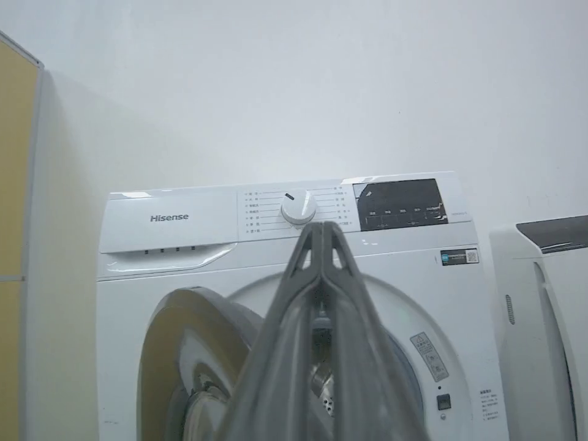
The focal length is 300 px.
Question: What is the depth value of the spot at pixel column 530, row 238?
Answer: 676 millimetres.

Question: Now find how far the spot at pixel column 41, row 101 is from the spot at pixel column 561, row 399.
Answer: 1732 millimetres.

Question: The spot at pixel column 358, row 220 vs the spot at pixel column 543, row 222: is the first one farther from the camera? Write 1 for yes and 0 for no.
Answer: 0

Question: Report the depth value at the spot at pixel column 561, row 399.
Answer: 626 millimetres.

